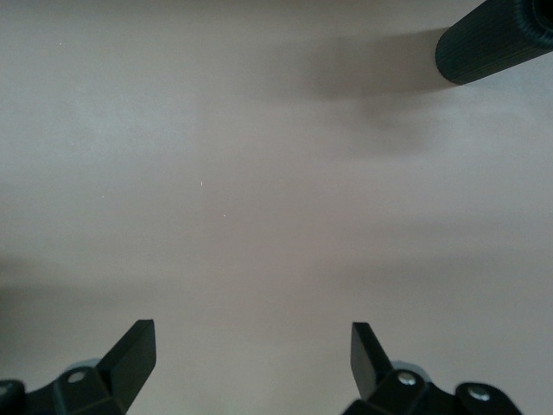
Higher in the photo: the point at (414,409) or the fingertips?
the fingertips
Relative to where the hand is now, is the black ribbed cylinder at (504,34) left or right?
right
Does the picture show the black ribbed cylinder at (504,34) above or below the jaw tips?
above
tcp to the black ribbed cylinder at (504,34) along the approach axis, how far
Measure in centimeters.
25
